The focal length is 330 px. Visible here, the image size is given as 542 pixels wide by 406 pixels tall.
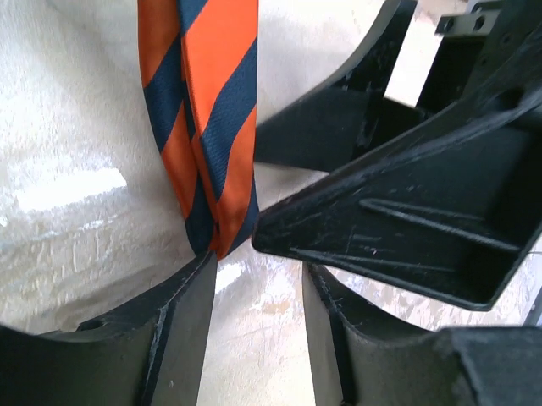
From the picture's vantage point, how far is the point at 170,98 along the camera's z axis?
12.9 cm

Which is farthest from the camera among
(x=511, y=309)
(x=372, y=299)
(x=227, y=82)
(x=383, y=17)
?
(x=511, y=309)

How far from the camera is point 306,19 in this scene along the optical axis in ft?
0.781

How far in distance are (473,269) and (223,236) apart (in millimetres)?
98

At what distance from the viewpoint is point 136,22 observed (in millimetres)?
160

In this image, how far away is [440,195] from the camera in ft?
0.334

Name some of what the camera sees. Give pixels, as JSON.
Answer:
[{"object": "tie", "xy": [216, 111]}]

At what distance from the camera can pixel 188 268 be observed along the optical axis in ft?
0.391

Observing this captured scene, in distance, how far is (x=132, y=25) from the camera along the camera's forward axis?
15.9 centimetres

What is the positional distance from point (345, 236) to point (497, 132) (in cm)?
5.3

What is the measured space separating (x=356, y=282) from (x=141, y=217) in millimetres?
166

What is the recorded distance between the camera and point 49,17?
0.452 ft

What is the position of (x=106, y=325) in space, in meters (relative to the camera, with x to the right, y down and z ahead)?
(-0.037, 0.026, 0.072)

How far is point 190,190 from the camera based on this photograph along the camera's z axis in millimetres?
149

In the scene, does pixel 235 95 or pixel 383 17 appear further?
pixel 383 17

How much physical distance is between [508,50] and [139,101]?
0.154 metres

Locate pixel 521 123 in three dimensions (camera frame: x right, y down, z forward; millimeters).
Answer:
(67, -23, 90)

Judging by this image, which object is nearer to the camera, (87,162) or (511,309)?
(87,162)
